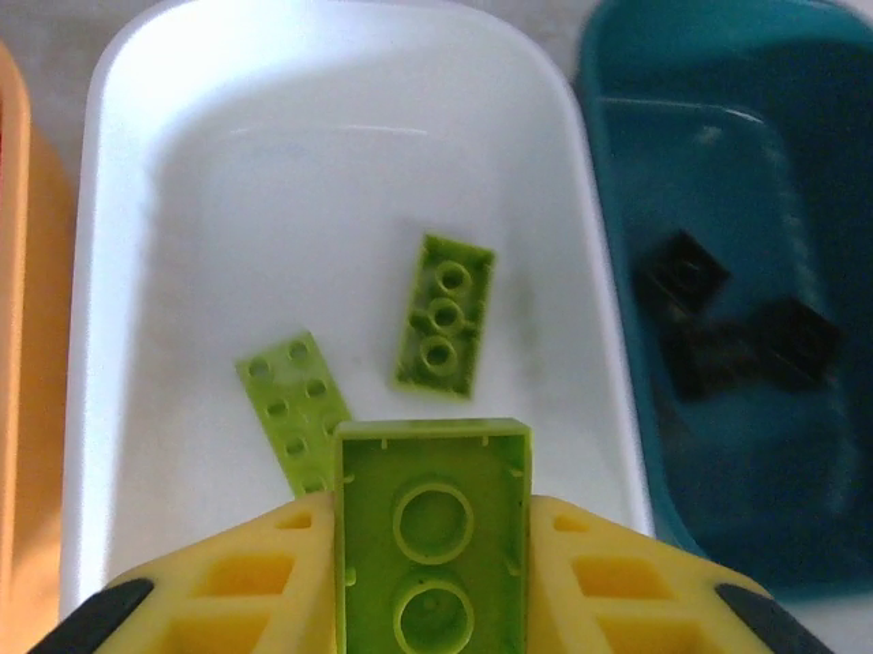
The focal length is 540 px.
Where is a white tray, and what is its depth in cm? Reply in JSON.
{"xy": [280, 143], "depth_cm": 23.5}
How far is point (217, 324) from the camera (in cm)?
21.3
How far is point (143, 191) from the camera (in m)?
0.19
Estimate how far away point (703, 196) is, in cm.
27.6
